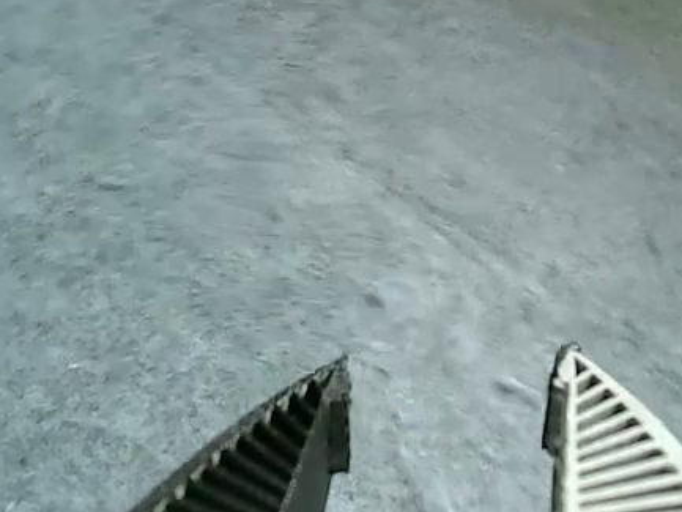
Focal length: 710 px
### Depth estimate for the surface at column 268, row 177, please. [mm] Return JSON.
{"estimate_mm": 254}

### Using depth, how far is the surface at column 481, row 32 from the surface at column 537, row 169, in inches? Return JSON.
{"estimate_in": 2.7}

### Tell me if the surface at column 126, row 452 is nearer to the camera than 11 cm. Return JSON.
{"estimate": false}

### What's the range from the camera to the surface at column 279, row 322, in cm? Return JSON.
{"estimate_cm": 22.8}

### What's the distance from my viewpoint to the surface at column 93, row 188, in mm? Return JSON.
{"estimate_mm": 249}

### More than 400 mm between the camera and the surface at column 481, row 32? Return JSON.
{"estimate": false}

